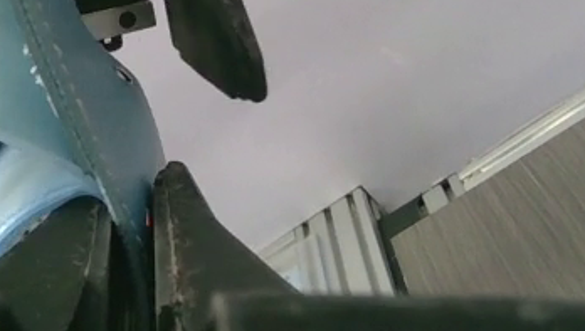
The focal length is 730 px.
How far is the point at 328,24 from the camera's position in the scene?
0.702 meters

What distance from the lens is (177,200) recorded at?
0.116 meters

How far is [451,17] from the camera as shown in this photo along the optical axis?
71.1 cm

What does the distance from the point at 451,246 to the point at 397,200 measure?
157 mm

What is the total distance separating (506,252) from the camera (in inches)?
24.77

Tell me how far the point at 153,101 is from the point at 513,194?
0.340 m

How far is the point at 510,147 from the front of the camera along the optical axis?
741 mm

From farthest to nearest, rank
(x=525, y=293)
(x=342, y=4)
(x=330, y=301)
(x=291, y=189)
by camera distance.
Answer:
1. (x=291, y=189)
2. (x=342, y=4)
3. (x=525, y=293)
4. (x=330, y=301)

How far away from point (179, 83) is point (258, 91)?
56.5 centimetres

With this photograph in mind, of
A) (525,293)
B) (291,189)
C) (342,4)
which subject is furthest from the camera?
(291,189)

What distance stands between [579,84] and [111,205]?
0.724 m

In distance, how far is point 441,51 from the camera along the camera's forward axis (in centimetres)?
73.0

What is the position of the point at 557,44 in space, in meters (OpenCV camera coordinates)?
(0.245, -0.117, 0.739)

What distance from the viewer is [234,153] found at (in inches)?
30.58

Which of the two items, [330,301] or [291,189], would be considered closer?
[330,301]

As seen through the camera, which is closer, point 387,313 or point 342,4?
point 387,313

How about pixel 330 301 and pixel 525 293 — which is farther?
pixel 525 293

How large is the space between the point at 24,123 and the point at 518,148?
651 millimetres

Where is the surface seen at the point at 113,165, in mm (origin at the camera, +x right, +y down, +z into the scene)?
(-29, 0, 116)

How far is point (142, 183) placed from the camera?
124 millimetres

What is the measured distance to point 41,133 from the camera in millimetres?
113

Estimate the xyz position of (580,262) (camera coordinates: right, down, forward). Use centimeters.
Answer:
(20.1, 6.7, 58.1)

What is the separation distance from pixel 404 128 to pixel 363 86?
66 millimetres
